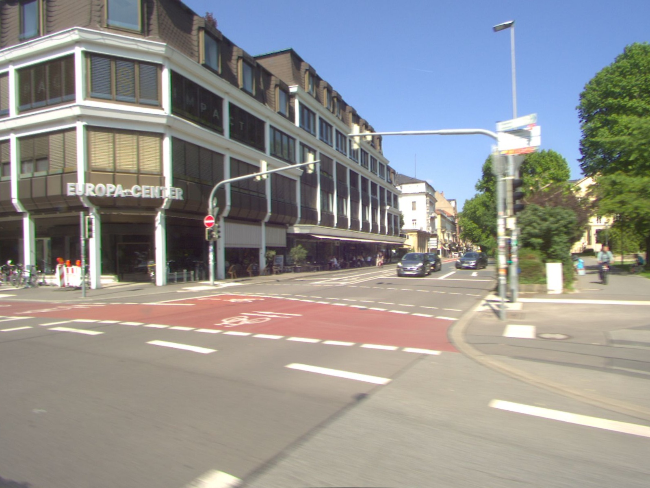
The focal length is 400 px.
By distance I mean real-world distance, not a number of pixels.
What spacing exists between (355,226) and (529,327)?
3811 centimetres

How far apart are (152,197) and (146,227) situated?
418cm

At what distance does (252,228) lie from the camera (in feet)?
91.8

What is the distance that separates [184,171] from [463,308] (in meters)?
16.2

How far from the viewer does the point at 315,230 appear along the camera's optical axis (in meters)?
33.7

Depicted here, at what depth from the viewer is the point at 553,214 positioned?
15.4 m

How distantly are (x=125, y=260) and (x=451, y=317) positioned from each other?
19.8 meters

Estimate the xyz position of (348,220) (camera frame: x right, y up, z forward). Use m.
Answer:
(2.60, 2.51, 43.86)

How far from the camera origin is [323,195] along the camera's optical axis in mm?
38231

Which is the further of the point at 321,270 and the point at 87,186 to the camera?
the point at 321,270

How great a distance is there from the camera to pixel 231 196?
2482 centimetres

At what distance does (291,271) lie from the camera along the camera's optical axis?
32.7 meters

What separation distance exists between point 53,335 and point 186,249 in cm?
2566

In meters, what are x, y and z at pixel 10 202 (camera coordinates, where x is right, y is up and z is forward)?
(-16.10, 2.04, 21.41)

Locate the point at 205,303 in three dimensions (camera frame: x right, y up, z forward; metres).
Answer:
(-3.70, -1.77, 12.58)

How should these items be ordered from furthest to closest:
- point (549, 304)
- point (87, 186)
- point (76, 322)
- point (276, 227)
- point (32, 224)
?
point (276, 227) → point (32, 224) → point (87, 186) → point (549, 304) → point (76, 322)

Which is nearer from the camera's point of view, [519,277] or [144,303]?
[144,303]

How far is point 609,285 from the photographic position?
16.9 meters

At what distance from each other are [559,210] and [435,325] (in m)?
9.99

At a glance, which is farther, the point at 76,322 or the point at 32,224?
the point at 32,224

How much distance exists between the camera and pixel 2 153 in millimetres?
21844

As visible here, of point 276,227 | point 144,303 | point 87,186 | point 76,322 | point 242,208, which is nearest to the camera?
point 76,322

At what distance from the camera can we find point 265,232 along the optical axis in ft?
96.3
